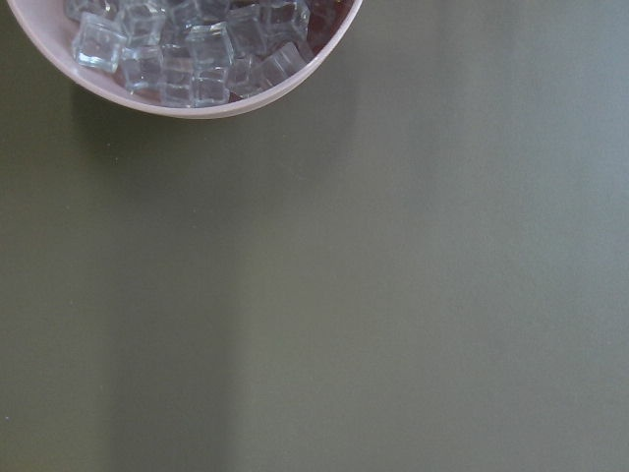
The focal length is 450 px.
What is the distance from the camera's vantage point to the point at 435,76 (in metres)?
0.332

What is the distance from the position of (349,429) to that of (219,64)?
0.264 m

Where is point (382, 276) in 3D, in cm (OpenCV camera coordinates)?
(4.9, 3.1, 33.1)

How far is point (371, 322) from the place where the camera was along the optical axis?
0.331 metres

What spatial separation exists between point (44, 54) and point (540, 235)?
0.333 metres

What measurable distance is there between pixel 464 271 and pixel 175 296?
0.691ft

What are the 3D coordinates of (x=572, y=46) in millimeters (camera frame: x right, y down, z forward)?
(189, -139, 334)

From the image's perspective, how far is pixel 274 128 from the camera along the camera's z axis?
1.080 ft

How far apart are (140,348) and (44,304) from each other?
7.5cm

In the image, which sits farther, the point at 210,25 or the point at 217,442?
the point at 217,442

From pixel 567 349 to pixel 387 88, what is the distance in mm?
232

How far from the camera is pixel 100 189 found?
0.327m

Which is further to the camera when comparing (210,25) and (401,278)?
(401,278)

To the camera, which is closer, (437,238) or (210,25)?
(210,25)

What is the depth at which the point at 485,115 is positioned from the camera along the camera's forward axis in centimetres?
33.2

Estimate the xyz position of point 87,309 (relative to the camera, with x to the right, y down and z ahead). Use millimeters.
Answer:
(-164, 54, 327)

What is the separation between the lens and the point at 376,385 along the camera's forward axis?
33.1 centimetres

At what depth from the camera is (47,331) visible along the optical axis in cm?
32.7

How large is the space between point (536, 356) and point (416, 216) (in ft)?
0.444

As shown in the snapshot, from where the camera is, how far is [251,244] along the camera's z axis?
32.9 centimetres

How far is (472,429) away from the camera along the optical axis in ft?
1.091
